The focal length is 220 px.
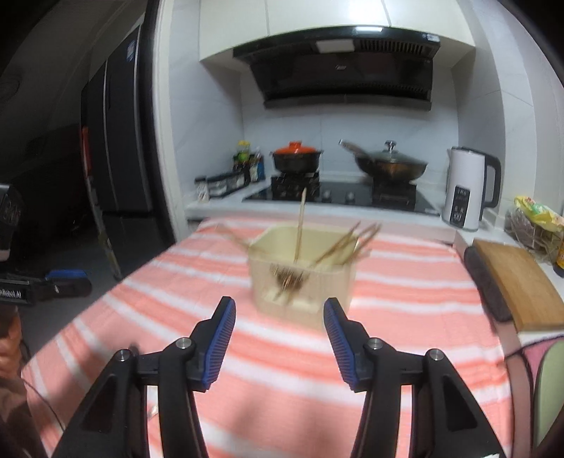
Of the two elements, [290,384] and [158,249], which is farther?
[158,249]

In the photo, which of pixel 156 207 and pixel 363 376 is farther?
pixel 156 207

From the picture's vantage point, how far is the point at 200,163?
36.50 inches

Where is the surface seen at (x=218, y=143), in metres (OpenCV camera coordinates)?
(-0.313, -0.523, 1.015)

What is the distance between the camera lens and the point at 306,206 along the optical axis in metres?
0.73

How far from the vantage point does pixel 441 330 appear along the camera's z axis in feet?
0.88

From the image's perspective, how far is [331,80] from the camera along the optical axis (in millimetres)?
788

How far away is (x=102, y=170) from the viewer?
101.7 cm

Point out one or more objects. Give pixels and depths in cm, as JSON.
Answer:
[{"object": "beige utensil box", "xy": [300, 278], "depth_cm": 29.2}]

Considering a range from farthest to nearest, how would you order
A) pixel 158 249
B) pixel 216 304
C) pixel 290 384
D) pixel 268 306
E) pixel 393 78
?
1. pixel 158 249
2. pixel 393 78
3. pixel 216 304
4. pixel 268 306
5. pixel 290 384

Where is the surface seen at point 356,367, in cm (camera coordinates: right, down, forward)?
(2.9, 4.5, 6.6)

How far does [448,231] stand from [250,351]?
0.62 metres

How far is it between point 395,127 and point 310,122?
1.536 feet

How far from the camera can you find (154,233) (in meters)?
0.94

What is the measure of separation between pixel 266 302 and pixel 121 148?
1108 mm

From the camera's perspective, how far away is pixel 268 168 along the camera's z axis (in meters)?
1.27

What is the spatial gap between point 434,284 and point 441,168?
87.5 centimetres

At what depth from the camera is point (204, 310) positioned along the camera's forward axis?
38.8 centimetres
